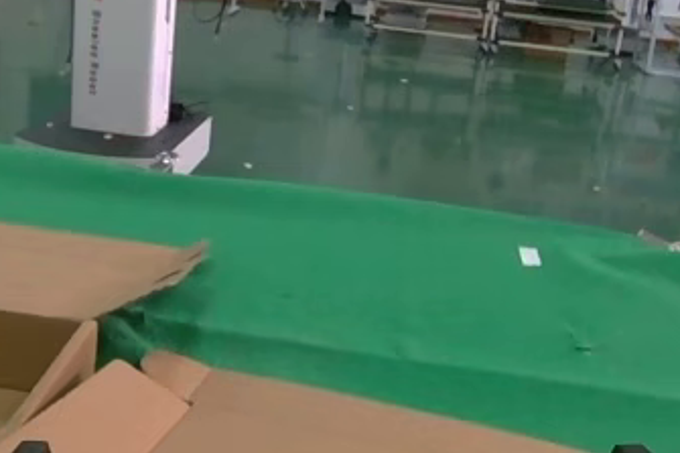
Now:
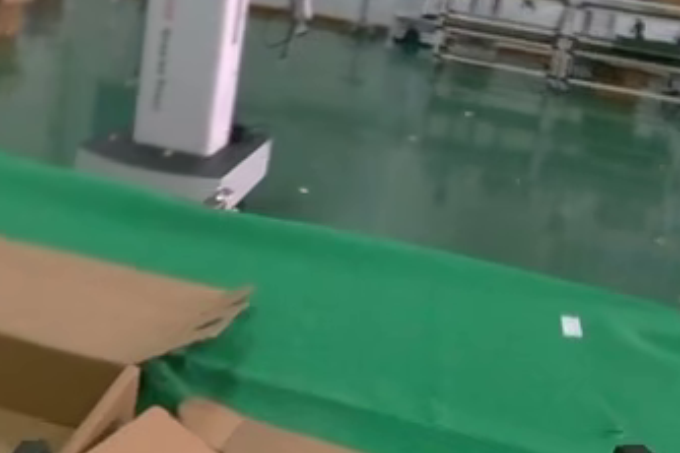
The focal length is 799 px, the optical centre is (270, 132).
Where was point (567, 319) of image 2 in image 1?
[524, 250]
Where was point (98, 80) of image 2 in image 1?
[30, 72]
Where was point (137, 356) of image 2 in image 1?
[93, 311]
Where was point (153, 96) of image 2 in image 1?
[88, 80]
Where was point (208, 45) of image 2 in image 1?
[140, 25]
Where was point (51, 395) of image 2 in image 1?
[5, 360]
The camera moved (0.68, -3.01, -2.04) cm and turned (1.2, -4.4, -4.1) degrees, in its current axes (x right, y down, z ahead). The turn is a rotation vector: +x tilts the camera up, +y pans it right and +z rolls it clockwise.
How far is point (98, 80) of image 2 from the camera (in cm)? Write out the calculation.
In image 1: (30, 72)
Lens distortion: small
Corrected for the turn = (30, 72) rotated by (-1.2, 4.4, 4.1) degrees = (100, 75)
Parallax in y = 75 − 80 = -5 px, too small to triangulate
Estimated depth ≈ 459.1 cm
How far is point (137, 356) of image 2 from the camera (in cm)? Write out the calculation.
In image 1: (93, 311)
Lens distortion: small
Corrected for the turn = (93, 311) rotated by (-1.2, 4.4, 4.1) degrees = (143, 315)
Parallax in y = 315 − 356 = -41 px
Pixels from centre = 315 − 132 = 183 px
Depth = (focal length × move down − pixels from centre × move ahead) / parallax = (799 × (-3.01) − 183 × (-2.04)) / (-41) = (-2404.99 − (-373.32)) / (-41) = -2031.67 / (-41) = 49.6 cm
